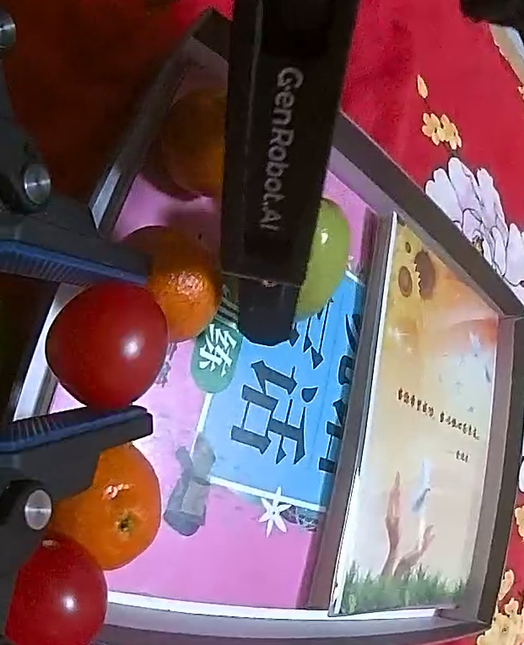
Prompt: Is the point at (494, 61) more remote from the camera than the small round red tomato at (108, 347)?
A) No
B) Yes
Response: B

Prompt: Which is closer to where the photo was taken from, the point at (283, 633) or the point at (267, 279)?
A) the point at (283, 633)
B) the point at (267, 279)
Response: B

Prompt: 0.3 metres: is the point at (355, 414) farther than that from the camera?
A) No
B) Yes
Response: A

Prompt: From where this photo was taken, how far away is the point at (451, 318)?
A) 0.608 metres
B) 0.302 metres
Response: B

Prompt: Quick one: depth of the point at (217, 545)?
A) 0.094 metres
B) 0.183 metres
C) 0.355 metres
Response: B

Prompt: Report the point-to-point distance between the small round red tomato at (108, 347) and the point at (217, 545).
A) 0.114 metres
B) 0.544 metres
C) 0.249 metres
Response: A

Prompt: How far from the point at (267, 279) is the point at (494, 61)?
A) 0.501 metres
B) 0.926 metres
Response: A

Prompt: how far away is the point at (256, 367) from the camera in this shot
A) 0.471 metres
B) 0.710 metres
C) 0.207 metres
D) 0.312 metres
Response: C

